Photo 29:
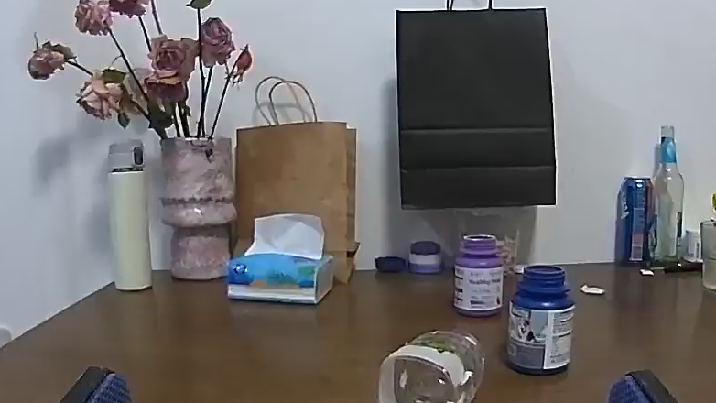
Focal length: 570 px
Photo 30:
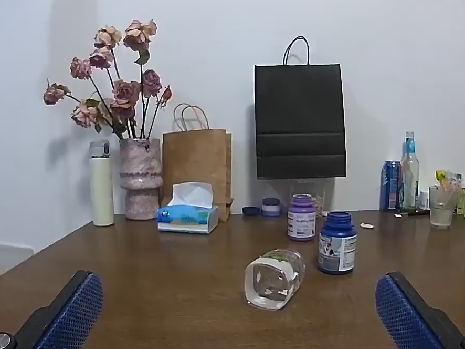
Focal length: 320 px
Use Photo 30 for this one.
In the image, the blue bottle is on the right.
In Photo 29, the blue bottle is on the right.
